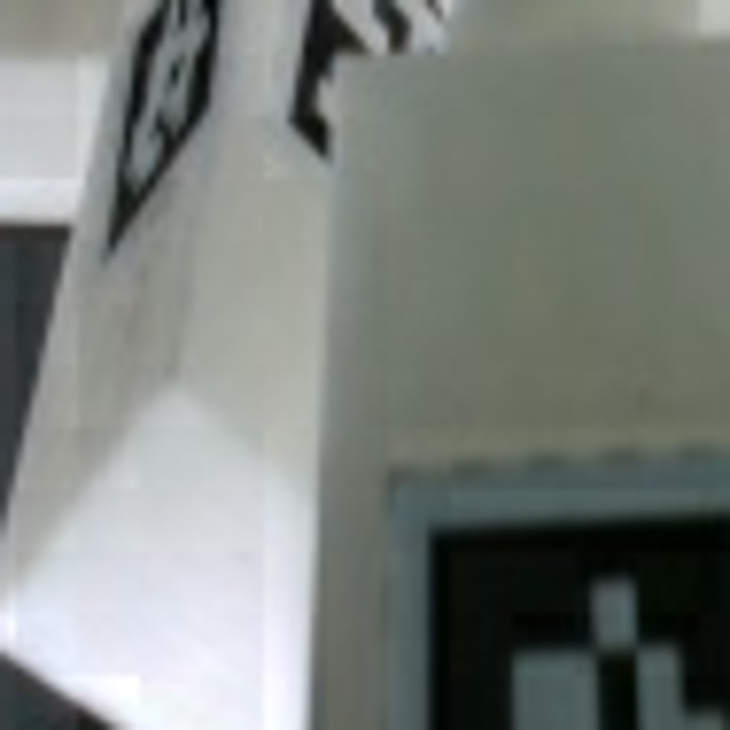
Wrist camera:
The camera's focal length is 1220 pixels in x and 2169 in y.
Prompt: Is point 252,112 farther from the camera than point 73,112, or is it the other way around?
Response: point 73,112

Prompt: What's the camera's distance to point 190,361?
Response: 0.12 metres

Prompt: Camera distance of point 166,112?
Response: 0.14 metres

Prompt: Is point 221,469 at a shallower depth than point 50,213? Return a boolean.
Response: true

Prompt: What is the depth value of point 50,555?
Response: 0.13 metres

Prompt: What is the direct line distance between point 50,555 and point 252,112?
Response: 0.03 metres

